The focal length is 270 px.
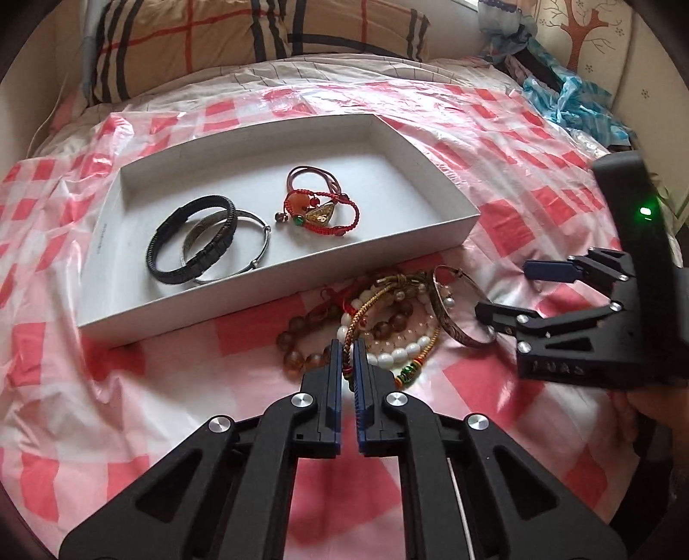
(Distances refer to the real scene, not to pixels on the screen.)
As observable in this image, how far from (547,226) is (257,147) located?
31.9 cm

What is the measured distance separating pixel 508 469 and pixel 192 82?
871mm

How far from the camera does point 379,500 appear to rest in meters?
0.092

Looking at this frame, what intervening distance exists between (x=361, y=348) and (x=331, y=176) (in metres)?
0.176

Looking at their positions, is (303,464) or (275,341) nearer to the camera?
(303,464)

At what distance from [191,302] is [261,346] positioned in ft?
0.152

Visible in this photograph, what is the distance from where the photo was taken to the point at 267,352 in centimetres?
14.1

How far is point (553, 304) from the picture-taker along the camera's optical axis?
0.567 feet

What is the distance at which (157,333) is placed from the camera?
134 millimetres

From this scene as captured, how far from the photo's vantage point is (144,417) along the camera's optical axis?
0.316 feet

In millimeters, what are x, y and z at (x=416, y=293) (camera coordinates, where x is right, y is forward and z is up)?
(49, 171, -8)

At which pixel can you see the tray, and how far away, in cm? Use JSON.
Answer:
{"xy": [448, 235], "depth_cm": 18.5}

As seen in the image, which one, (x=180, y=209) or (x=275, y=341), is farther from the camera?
(x=180, y=209)

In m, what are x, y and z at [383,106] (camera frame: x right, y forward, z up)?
(0.071, 0.390, 0.304)

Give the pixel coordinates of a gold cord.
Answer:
(365, 311)

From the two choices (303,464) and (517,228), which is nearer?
(303,464)

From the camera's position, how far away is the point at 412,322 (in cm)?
16.2

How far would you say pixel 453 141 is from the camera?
277 millimetres

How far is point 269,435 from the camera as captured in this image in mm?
63
